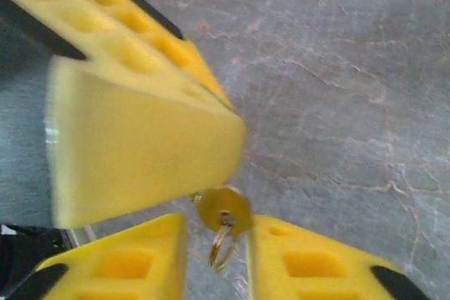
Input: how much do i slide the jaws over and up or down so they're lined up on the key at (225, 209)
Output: Right: 0.1 in and up: 0.5 in
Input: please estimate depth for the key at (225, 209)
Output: 3.3 in
